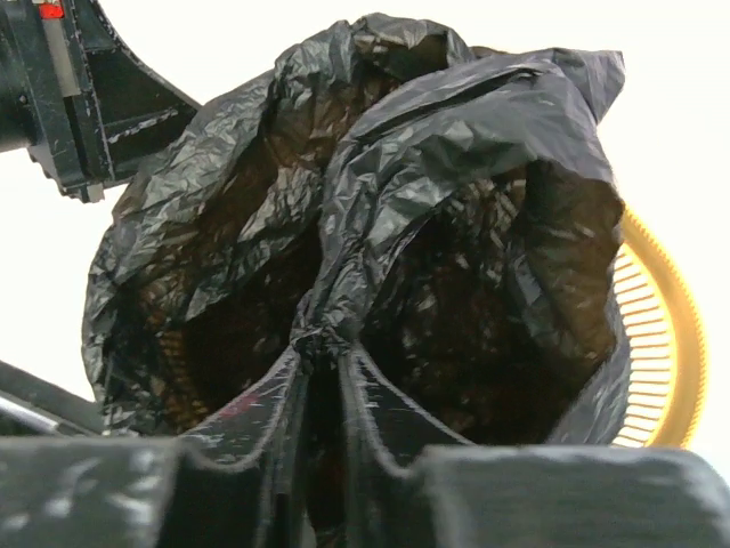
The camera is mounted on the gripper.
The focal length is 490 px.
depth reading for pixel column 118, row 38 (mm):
209
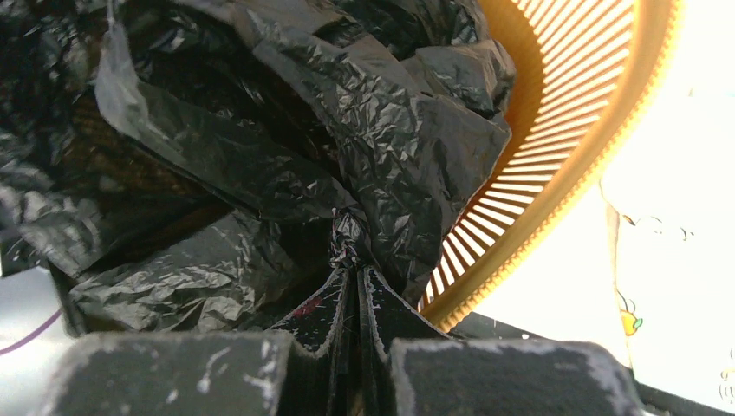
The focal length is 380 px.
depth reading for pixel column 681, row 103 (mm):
353
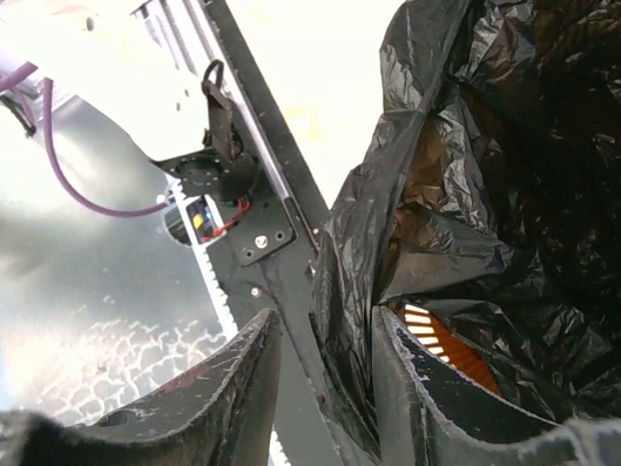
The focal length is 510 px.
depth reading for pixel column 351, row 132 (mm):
551
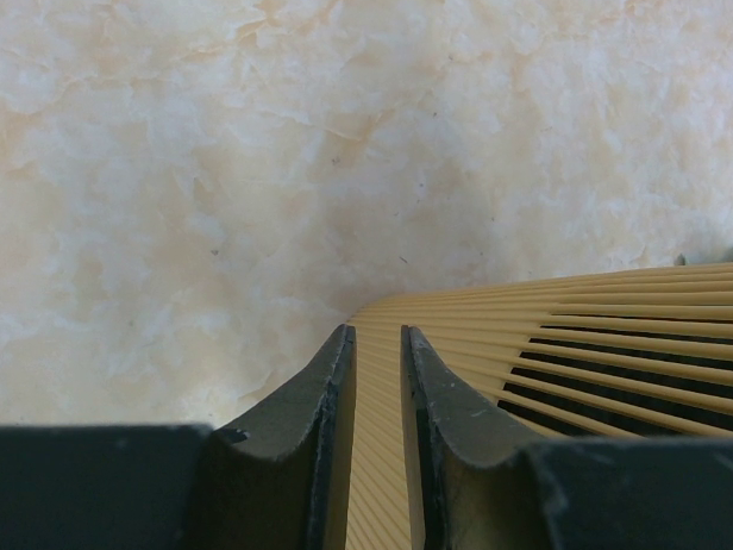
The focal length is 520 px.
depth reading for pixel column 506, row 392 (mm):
189
